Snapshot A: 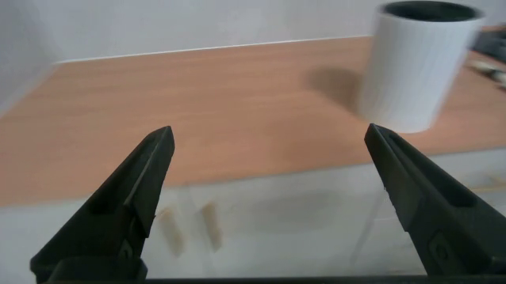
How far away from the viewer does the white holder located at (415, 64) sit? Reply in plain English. 39.8 centimeters.
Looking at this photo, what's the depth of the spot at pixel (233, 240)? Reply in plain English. Roughly 56.2 centimeters from the viewpoint.
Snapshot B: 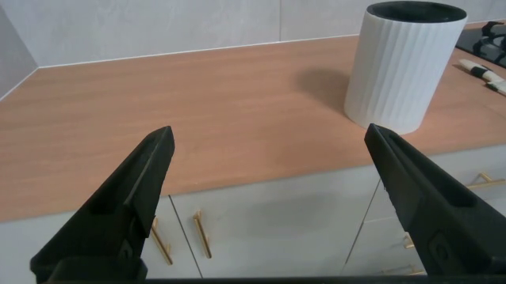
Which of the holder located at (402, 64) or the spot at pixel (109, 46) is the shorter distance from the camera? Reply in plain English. The holder located at (402, 64) is in front.
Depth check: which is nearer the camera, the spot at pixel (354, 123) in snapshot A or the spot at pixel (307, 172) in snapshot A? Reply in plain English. It's the spot at pixel (307, 172) in snapshot A.
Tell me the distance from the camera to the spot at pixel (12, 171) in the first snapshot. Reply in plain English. I'd estimate 42.9 centimeters.
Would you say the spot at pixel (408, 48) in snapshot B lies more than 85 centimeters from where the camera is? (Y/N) N.
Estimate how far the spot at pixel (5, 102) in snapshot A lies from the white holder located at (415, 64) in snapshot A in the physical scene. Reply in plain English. Just about 88.3 centimeters.
